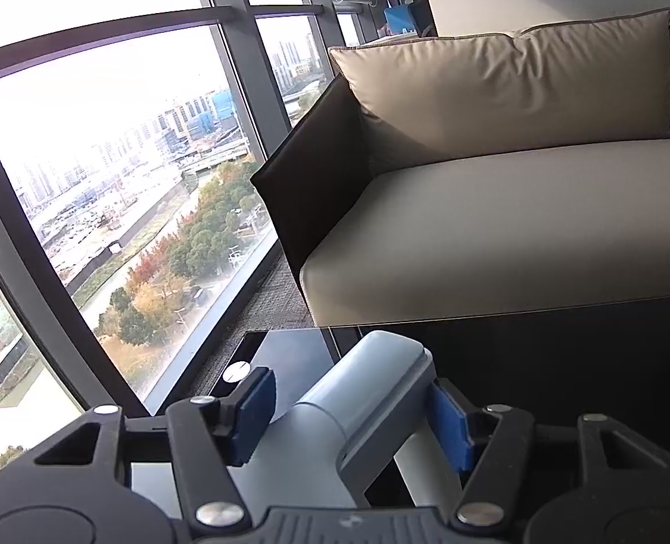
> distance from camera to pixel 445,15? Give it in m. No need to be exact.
1.4 m
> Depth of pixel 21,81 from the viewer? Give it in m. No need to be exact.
1.0 m
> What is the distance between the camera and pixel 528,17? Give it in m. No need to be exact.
1.3 m
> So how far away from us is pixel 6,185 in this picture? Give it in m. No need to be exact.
0.8 m
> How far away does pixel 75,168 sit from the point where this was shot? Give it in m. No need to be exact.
1.2 m
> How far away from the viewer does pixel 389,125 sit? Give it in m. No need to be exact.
1.3 m
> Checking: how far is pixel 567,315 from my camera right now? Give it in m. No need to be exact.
0.5 m
